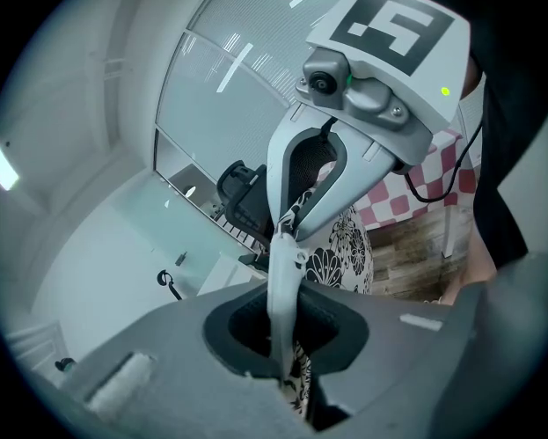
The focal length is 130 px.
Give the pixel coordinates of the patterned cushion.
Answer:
[347, 252]

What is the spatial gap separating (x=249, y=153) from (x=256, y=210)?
0.620m

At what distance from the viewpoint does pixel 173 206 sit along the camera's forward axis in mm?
1818

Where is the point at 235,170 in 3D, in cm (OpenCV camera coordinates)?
(-22.1, -27.8, 70.8)

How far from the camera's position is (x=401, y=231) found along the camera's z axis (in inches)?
30.54

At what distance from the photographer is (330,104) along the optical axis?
7.0 centimetres

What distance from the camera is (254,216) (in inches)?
29.86

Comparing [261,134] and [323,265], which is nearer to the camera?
[323,265]

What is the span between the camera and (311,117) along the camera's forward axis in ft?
0.277

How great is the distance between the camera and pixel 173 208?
1808mm

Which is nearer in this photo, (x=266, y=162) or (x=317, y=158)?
(x=317, y=158)

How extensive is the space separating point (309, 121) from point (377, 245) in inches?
46.09

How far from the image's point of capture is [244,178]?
0.726 m

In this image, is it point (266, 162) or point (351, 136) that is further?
point (266, 162)

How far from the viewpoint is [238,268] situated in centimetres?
78.2

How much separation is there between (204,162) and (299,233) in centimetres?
155.9

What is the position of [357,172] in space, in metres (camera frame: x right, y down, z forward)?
(0.055, -0.031, 0.075)

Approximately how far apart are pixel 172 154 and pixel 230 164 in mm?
1935
